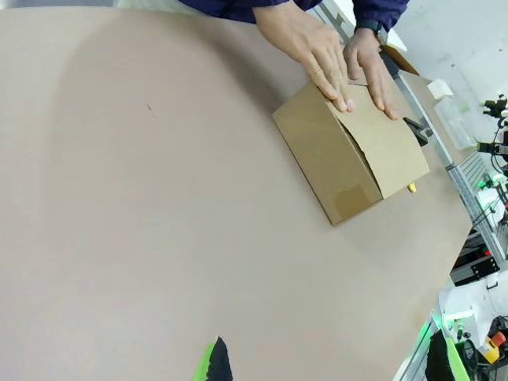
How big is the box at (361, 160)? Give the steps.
True size ≈ 14.3 cm
Edge pixels: (328, 101), (383, 199)
Apparent size = √((383 − 328)² + (199 − 101)²) = 112 px
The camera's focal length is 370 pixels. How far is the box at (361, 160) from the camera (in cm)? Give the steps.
Depth = focal length × true size ÷ apparent size = 370 × 14.3 ÷ 112 = 47.2 cm
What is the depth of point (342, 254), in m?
0.491
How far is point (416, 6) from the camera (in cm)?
281.9
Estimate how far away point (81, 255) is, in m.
0.251
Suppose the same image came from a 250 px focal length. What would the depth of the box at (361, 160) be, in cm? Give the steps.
Depth = focal length × true size ÷ apparent size = 250 × 14.3 ÷ 112 = 31.9 cm
